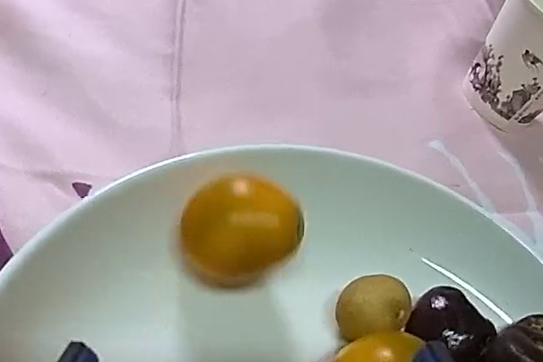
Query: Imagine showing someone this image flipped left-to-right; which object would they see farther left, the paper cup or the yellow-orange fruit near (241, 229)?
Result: the paper cup
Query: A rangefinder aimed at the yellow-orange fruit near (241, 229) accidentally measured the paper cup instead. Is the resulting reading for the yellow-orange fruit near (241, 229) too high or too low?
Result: too high
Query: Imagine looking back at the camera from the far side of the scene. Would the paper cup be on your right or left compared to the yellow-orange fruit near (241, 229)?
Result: left
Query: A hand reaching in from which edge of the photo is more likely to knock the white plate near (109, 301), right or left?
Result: left
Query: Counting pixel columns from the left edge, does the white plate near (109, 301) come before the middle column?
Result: yes
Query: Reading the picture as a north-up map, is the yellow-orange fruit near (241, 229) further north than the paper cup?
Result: no
